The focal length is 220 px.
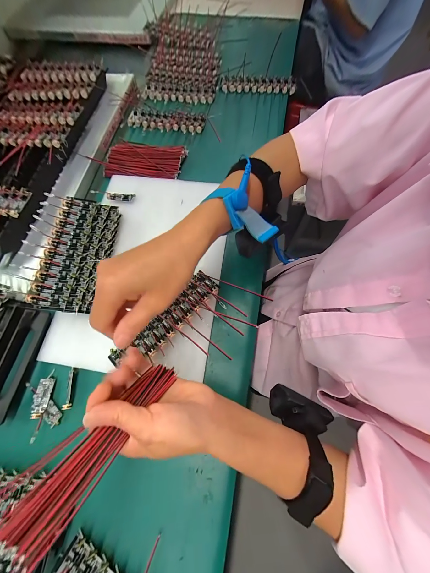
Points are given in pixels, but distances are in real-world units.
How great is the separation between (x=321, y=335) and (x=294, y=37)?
84.2 cm

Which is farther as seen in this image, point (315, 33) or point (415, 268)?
point (315, 33)

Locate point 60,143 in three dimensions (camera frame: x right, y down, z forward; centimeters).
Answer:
(-25.9, -24.0, 36.5)

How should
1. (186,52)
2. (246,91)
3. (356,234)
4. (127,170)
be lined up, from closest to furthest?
(356,234) < (127,170) < (246,91) < (186,52)

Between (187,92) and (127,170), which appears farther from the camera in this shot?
(187,92)

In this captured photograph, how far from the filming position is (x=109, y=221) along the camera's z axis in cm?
32.0

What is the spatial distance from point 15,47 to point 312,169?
3.231 ft

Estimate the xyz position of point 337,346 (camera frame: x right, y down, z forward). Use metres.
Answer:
(0.123, 0.060, 0.217)

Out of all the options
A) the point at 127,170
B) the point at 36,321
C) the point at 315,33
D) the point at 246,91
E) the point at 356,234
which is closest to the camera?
the point at 356,234

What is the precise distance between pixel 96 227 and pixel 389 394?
382 mm

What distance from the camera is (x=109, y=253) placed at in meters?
0.318

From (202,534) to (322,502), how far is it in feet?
0.431

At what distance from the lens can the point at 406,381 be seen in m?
0.167

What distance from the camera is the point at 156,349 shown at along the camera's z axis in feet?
0.891

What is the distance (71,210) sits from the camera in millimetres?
310

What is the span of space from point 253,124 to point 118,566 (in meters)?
0.660

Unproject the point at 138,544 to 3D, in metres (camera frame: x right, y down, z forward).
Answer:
(-0.077, 0.259, 0.217)

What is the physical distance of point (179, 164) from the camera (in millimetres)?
384

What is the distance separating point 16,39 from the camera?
0.622m

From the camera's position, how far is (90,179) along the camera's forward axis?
0.389 metres

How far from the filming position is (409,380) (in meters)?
0.166

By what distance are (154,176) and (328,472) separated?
460 mm
